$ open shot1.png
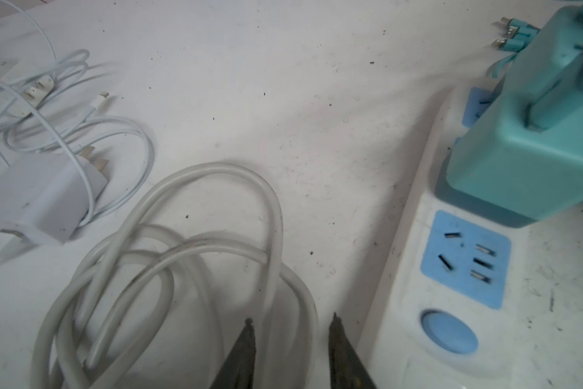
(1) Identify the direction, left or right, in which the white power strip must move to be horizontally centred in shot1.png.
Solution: left
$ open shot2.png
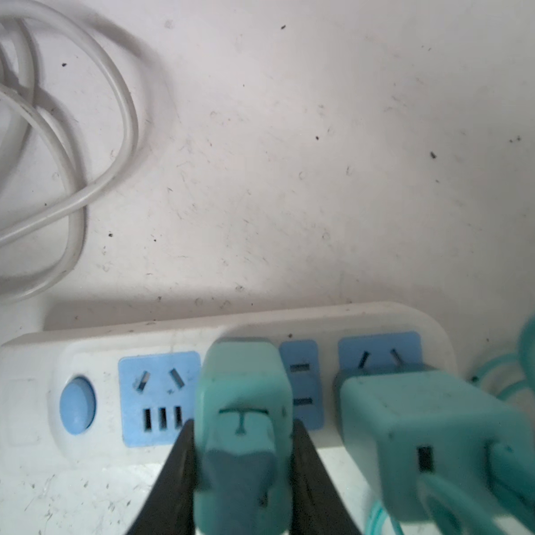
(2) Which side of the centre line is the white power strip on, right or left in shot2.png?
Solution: left
